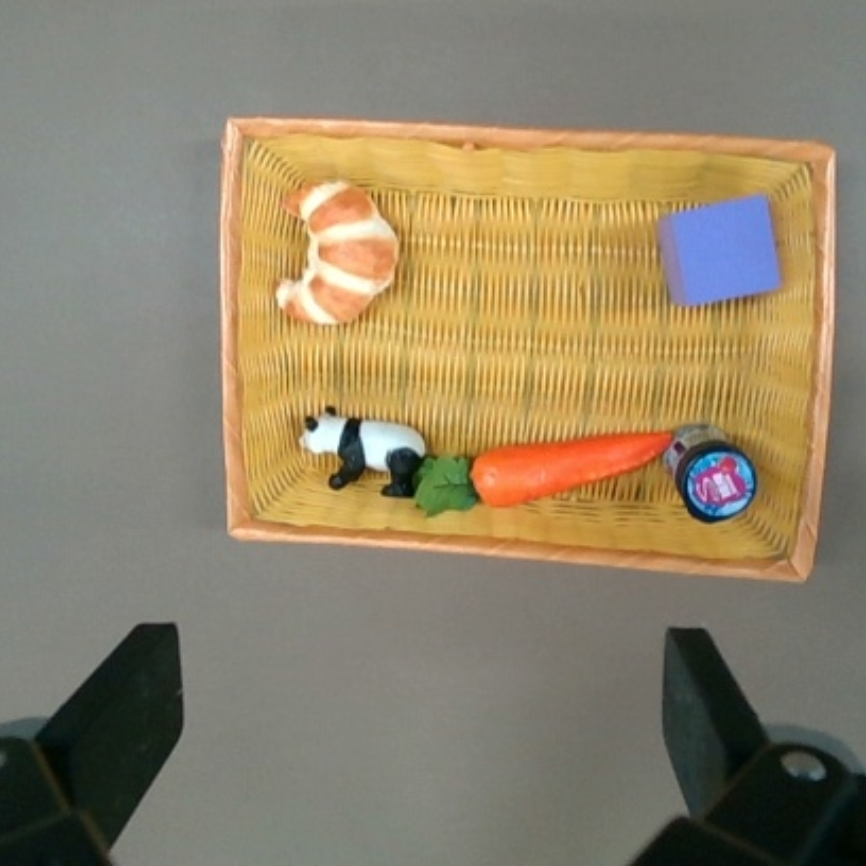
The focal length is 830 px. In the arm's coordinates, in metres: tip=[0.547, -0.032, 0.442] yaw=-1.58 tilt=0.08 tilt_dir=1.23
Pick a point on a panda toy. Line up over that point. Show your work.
Panda toy: pixel (385, 446)
Where the gripper would land: (506, 412)
Error right in the picture: about -0.085 m
Error up in the picture: about -0.020 m
Picture right, in the arm's axes = (cos(yaw), sin(yaw)) = (cos(-1.58), sin(-1.58)) = (-0.009, -1.000)
Picture up, in the arm's axes = (-sin(yaw), cos(yaw)) = (1.000, -0.009)
Move = error right * picture right + error up * picture up = -0.085 * (-0.009, -1.000) + (-0.020) * (1.000, -0.009) = (-0.019, 0.085) m
Goal = tip + move = (0.547, -0.032) + (-0.019, 0.085) = (0.528, 0.053) m
Distance to move = sqrt((-0.019)^2 + 0.085^2) = 0.087 m
Lined up before the move (within 0.02 m)? 0.087 >= 0.02, so no
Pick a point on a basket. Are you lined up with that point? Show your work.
Basket: pixel (525, 323)
Where the gripper would land: (506, 412)
Error right in the picture: about 0.014 m
Error up in the picture: about 0.065 m
Picture right, in the arm's axes = (cos(yaw), sin(yaw)) = (cos(-1.58), sin(-1.58)) = (-0.009, -1.000)
Picture up, in the arm's axes = (-sin(yaw), cos(yaw)) = (1.000, -0.009)
Move = error right * picture right + error up * picture up = 0.014 * (-0.009, -1.000) + 0.065 * (1.000, -0.009) = (0.065, -0.015) m
Goal = tip + move = (0.547, -0.032) + (0.065, -0.015) = (0.612, -0.047) m
Distance to move = sqrt(0.065^2 + (-0.015)^2) = 0.067 m
Lined up (within 0.02 m)? 0.067 >= 0.02, so no
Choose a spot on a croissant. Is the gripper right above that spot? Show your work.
Croissant: pixel (355, 251)
Where the gripper would land: (506, 412)
Error right in the picture: about -0.098 m
Error up in the picture: about 0.116 m
Picture right, in the arm's axes = (cos(yaw), sin(yaw)) = (cos(-1.58), sin(-1.58)) = (-0.009, -1.000)
Picture up, in the arm's axes = (-sin(yaw), cos(yaw)) = (1.000, -0.009)
Move = error right * picture right + error up * picture up = -0.098 * (-0.009, -1.000) + 0.116 * (1.000, -0.009) = (0.117, 0.097) m
Goal = tip + move = (0.547, -0.032) + (0.117, 0.097) = (0.664, 0.065) m
Distance to move = sqrt(0.117^2 + 0.097^2) = 0.152 m
Lined up (within 0.02 m)? 0.152 >= 0.02, so no
